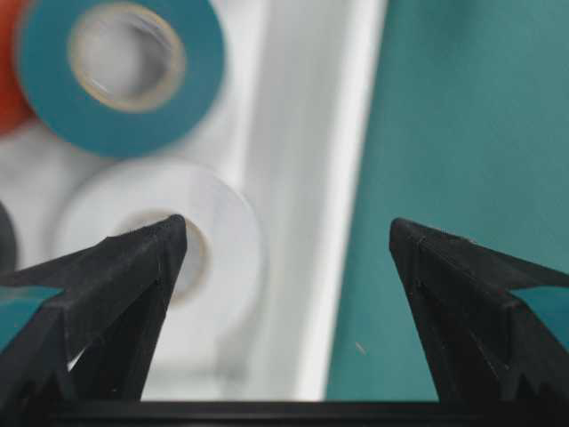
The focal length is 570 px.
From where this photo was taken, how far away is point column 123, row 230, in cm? Estimated at 21.3cm.
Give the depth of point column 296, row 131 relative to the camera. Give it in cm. I'd say 22.2cm.
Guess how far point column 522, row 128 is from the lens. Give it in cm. Around 23.0cm.
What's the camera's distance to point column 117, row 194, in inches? Approximately 8.3in.
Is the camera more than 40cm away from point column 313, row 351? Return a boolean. False
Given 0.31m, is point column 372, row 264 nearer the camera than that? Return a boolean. True
